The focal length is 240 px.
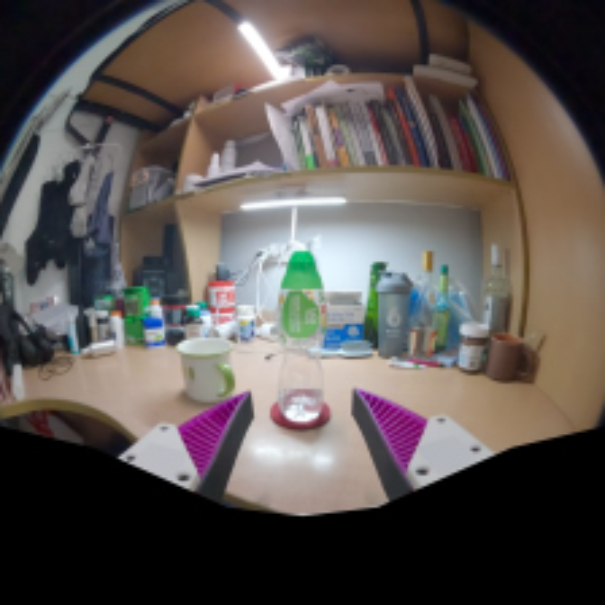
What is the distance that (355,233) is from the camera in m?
0.819

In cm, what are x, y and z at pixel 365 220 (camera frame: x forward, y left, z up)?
(80.0, -22.9, 29.3)

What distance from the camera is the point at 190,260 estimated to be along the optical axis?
0.729 metres

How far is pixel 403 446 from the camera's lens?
83 millimetres

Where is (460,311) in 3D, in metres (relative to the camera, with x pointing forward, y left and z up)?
(0.542, -0.432, -0.029)

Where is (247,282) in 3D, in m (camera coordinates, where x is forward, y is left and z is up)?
(0.896, 0.214, 0.073)

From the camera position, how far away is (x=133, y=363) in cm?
45.0

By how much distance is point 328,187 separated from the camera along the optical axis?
0.574 m

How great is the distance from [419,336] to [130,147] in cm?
133.4

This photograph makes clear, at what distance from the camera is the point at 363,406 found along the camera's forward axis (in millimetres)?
131

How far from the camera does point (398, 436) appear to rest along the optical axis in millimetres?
92

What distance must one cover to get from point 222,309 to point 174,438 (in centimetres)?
73.7

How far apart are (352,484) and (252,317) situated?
0.566 meters

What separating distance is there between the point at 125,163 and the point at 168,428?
1139mm

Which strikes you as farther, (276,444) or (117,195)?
(117,195)

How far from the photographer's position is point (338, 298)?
2.078 feet

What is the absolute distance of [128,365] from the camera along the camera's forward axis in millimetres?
426

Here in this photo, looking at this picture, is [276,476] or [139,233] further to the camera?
[139,233]

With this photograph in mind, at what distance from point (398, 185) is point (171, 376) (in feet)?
2.261

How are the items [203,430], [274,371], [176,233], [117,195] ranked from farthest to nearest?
[176,233] > [117,195] > [274,371] > [203,430]

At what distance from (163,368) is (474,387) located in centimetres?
66.2

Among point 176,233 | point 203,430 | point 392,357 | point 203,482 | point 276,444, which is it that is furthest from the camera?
point 176,233

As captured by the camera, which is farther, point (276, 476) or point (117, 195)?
point (117, 195)
